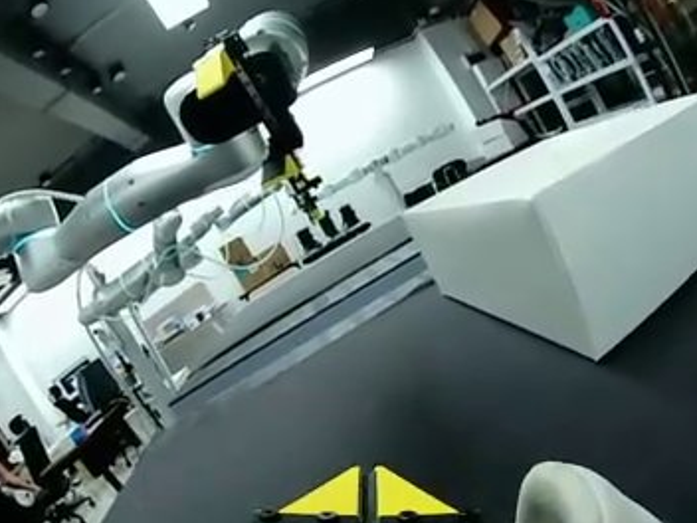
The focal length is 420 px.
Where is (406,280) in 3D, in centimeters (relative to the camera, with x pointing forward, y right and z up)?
(87.0, 12.3, -3.9)

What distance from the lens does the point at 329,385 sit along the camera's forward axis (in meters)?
0.558

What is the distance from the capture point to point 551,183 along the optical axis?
0.258 meters

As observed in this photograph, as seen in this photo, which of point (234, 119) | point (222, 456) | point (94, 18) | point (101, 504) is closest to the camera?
point (234, 119)

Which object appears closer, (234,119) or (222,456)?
(234,119)

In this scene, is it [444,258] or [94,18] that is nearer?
[444,258]

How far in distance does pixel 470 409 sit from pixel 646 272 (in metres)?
0.190

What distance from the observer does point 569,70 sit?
3.024m

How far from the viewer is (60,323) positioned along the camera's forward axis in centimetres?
445.5

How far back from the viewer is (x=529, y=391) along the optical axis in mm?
297

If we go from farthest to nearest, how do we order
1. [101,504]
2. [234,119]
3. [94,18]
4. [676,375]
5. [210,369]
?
[101,504] → [94,18] → [210,369] → [234,119] → [676,375]

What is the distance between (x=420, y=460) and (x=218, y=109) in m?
0.361

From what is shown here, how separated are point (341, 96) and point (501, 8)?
6.965ft

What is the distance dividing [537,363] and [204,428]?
0.596 meters

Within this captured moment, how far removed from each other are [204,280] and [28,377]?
320.7 centimetres

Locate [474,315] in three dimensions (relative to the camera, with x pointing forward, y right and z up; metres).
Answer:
(0.500, 0.157, -0.066)

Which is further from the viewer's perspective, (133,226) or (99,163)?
(99,163)

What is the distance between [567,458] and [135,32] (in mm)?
4088

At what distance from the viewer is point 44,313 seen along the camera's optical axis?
444.7 centimetres

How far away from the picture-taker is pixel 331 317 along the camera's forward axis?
95.1cm

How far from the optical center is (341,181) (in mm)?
3844

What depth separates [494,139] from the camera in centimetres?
336.7

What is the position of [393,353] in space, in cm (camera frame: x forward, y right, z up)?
(53.7, 5.9, -12.1)
